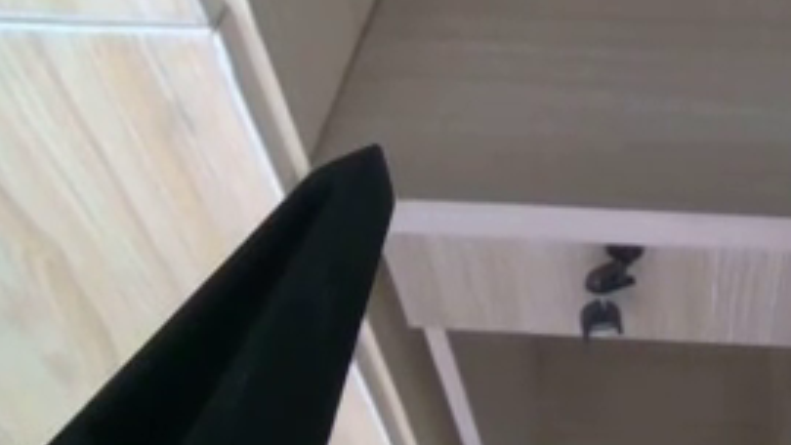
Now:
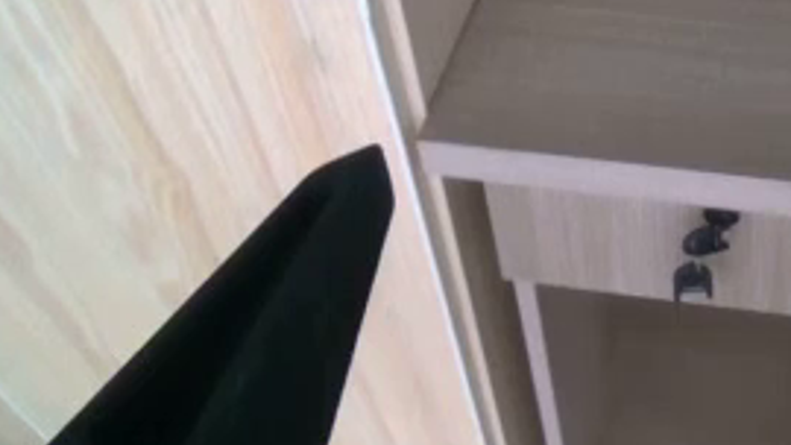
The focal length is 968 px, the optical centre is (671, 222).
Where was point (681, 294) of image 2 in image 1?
[590, 331]
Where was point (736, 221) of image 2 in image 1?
[640, 255]
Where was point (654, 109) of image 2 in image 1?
[548, 146]
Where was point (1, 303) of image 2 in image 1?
out of view
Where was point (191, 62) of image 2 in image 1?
[48, 130]
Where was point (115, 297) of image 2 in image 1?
[0, 373]
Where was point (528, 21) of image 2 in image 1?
[415, 61]
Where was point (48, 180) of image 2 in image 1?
out of view
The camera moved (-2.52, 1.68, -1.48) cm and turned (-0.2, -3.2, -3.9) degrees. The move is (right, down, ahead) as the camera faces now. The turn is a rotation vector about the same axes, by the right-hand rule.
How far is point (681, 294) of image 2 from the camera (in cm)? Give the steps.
In image 1: (590, 331)
Lens distortion: small
Without the rotation = (590, 331) rotated by (0.2, 3.2, 3.9) degrees = (637, 323)
Disparity in x = 637 − 681 = -44 px
Pixels from centre = 637 − 671 = -34 px
Depth = (focal length × move right − pixels from centre × move ahead) / disparity = (968 × (-2.52) − (-34) × (-1.48)) / (-44) = (-2439.36 − 50.32) / (-44) = -2489.68 / (-44) = 56.6 cm
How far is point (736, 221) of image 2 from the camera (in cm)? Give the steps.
In image 1: (640, 255)
Lens distortion: small
Without the rotation = (640, 255) rotated by (0.2, 3.2, 3.9) degrees = (692, 251)
Disparity in x = 692 − 736 = -44 px
Pixels from centre = 692 − 671 = 21 px
Depth = (focal length × move right − pixels from centre × move ahead) / disparity = (968 × (-2.52) − 21 × (-1.48)) / (-44) = (-2439.36 − (-31.08)) / (-44) = -2408.28 / (-44) = 54.7 cm
